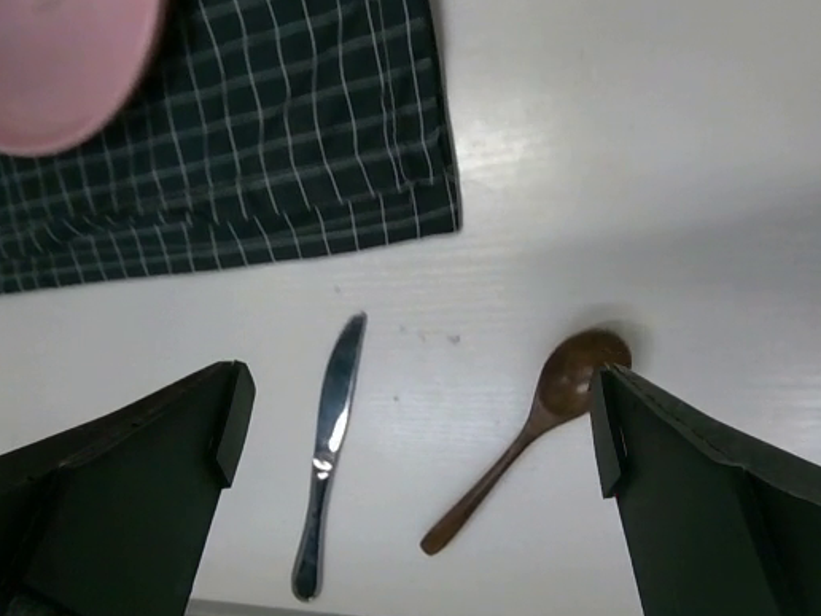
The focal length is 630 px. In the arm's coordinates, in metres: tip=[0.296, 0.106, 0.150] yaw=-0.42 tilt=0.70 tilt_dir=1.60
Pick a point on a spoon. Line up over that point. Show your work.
Spoon: at (532, 433)
Where the gripper would land: (542, 267)
Error right in the picture ≈ -0.001 m
Error up in the picture ≈ -0.077 m
Picture right, in the arm's axes = (cos(yaw), sin(yaw)) = (cos(-0.42), sin(-0.42)) = (0.913, -0.408)
Picture up, in the arm's axes = (-sin(yaw), cos(yaw)) = (0.408, 0.913)
Move = error right × picture right + error up × picture up = -0.001 × (0.913, -0.408) + (-0.077) × (0.408, 0.913) = (-0.032, -0.070) m
Target = tip + move = (0.296, 0.106) + (-0.032, -0.070) = (0.264, 0.036) m
Distance to move = √((-0.032)² + (-0.070)²) = 0.077 m
Lined up before moving (within 0.02 m)? 0.077 ≥ 0.02, so no
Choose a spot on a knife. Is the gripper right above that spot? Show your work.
Knife: at (326, 462)
Where the gripper would land: (542, 267)
Error right in the picture ≈ -0.114 m
Error up in the picture ≈ -0.117 m
Picture right, in the arm's axes = (cos(yaw), sin(yaw)) = (cos(-0.42), sin(-0.42)) = (0.913, -0.408)
Picture up, in the arm's axes = (-sin(yaw), cos(yaw)) = (0.408, 0.913)
Move = error right × picture right + error up × picture up = -0.114 × (0.913, -0.408) + (-0.117) × (0.408, 0.913) = (-0.152, -0.060) m
Target = tip + move = (0.296, 0.106) + (-0.152, -0.060) = (0.144, 0.046) m
Distance to move = √((-0.152)² + (-0.060)²) = 0.163 m
Lined up (within 0.02 m)? 0.163 ≥ 0.02, so no
